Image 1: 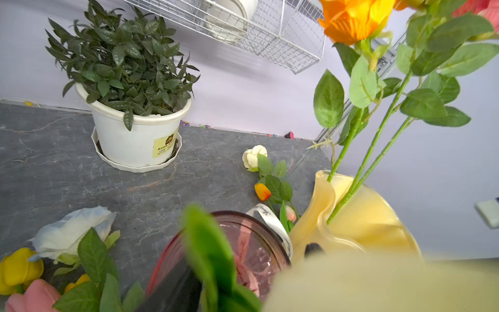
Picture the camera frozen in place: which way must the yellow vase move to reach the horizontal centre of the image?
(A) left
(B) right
A
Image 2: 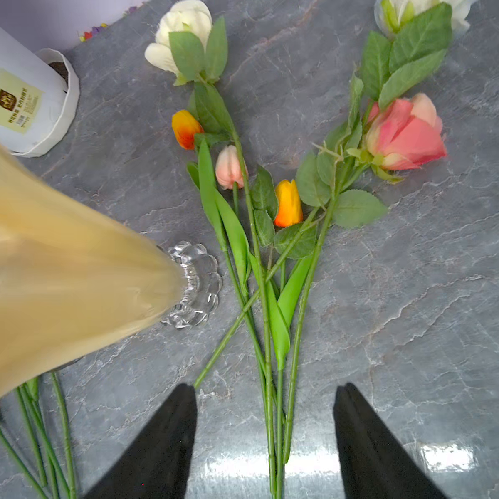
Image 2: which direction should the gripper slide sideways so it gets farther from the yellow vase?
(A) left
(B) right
B
